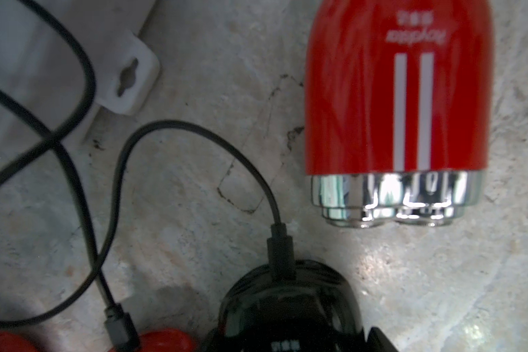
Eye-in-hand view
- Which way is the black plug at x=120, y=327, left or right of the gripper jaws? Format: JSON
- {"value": "left"}
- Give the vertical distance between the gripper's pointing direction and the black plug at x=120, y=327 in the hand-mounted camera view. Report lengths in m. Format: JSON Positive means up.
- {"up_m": 0.007}
